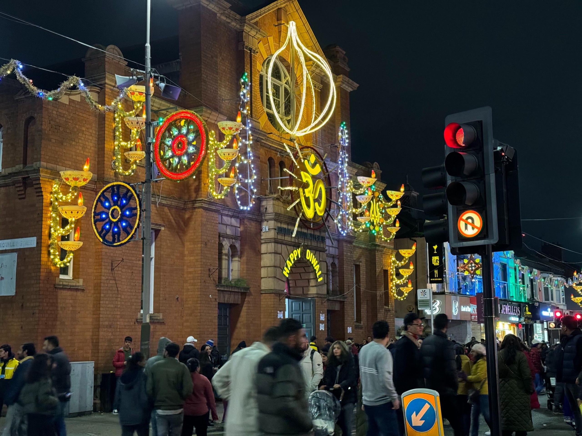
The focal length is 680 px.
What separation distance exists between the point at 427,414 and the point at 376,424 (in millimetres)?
767

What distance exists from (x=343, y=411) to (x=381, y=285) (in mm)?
25875

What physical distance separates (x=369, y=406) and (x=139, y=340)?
14.1 meters

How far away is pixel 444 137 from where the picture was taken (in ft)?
22.4

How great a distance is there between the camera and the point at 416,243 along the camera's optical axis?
44.3 metres

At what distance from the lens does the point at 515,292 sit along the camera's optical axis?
58.6 meters

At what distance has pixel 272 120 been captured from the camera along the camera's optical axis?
29.9 meters

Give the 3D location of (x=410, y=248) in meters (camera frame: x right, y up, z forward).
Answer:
(7.74, -1.98, 44.38)

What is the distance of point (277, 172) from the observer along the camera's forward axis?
95.3ft

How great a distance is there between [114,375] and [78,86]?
341 inches

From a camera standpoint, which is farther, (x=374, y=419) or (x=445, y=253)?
(x=445, y=253)

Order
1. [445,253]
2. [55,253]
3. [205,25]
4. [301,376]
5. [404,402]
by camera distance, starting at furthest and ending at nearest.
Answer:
[445,253] > [205,25] > [55,253] > [404,402] > [301,376]

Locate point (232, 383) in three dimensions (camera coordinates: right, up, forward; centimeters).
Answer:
(-53, -151, 625)

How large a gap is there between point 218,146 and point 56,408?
15.3 meters

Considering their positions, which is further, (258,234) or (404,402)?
(258,234)

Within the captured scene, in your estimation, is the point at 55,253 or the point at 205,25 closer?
the point at 55,253

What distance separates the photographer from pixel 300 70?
3212 cm

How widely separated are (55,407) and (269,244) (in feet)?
58.8

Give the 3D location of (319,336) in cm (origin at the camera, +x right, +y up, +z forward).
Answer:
(121, -512, 2952)

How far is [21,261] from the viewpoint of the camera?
19828mm

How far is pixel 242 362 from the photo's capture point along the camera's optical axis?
20.4 feet

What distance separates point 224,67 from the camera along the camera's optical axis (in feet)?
87.6

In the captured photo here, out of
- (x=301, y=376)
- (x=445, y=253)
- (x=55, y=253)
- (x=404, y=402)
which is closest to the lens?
(x=301, y=376)
